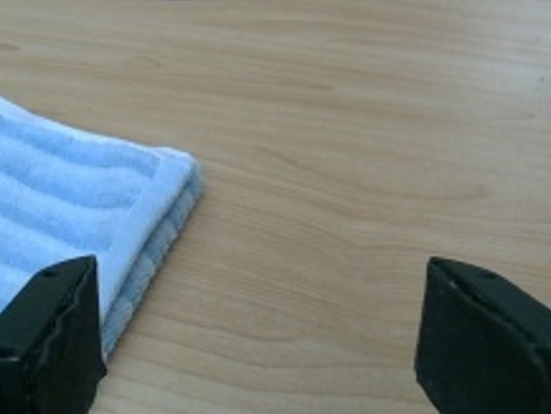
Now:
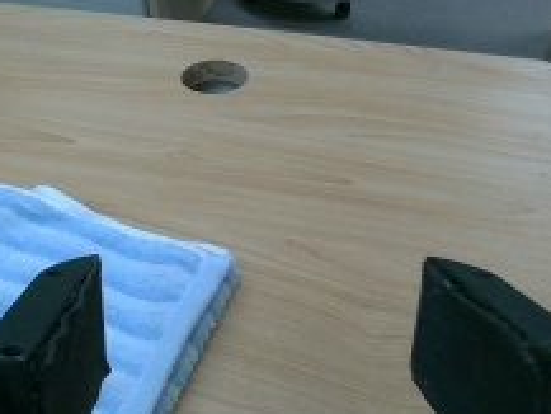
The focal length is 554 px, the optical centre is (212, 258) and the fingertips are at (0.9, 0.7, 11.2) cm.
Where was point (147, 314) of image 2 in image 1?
[96, 224]
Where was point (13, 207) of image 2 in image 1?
out of view
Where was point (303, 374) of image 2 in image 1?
[278, 289]
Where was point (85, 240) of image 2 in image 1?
[24, 145]
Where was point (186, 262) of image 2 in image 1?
[141, 165]
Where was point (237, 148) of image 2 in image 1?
[203, 54]
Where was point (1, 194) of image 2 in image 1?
out of view
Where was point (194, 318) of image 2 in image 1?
[150, 225]
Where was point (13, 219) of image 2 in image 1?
out of view
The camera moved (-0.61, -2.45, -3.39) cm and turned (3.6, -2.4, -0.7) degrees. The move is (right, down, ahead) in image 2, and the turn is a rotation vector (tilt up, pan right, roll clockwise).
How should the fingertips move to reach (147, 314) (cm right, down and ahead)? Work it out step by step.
Same point in image 1: (96, 224)
Lens distortion: small
With the camera's turn undone = (96, 224) rotated by (-3.6, 2.4, 0.7) degrees = (120, 258)
Parallax in y = 258 - 314 = -56 px
Pixels from centre = 258 - 258 = 0 px
Depth = (focal length * move down - pixels from centre * move ahead) / parallax = (554 * (-2.45) - 0 * (-3.39)) / (-56) = (-1357.3 - 0) / (-56) = -1357.3 / (-56) = 24.2 cm
Right of the camera = (x - centre x) * depth / focal length = (147 - 212) * 24.2 / 554 = -2.8 cm
Down from the camera = (y - centre y) * depth / focal length = (314 - 258) * 24.2 / 554 = 2.4 cm
From the fingertips = (right, down, depth) - fingertips = (-2.8, 2.4, 24.2) - (0.9, 0.7, 11.2) = (-3.7, 1.7, 13.0) cm
Would closing now pinch that exact spot? no
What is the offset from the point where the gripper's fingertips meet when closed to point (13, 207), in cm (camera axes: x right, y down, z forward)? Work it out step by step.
Same point in image 1: out of view, so can't triangulate
Depth by eye ~ 27.8 cm
Right of the camera = (x - centre x) * depth / focal length = (13 - 212) * 27.8 / 554 = -10.0 cm
Down from the camera = (y - centre y) * depth / focal length = (207 - 258) * 27.8 / 554 = -2.6 cm
From the fingertips = (right, down, depth) - fingertips = (-10.0, -2.6, 27.8) - (0.9, 0.7, 11.2) = (-10.9, -3.3, 16.6) cm
Would closing now pinch that exact spot? no
